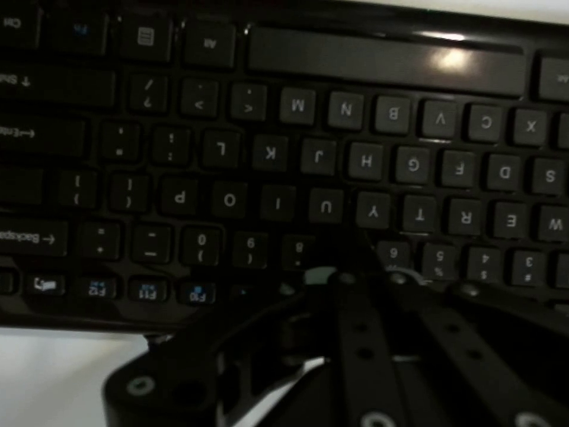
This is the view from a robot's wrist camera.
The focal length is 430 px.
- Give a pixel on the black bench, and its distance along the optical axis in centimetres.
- no black bench in view
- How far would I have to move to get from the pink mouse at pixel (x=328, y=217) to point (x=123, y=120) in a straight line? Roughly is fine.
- no pink mouse visible
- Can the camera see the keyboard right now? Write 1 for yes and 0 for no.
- 1
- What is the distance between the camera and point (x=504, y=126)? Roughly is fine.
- 18 cm
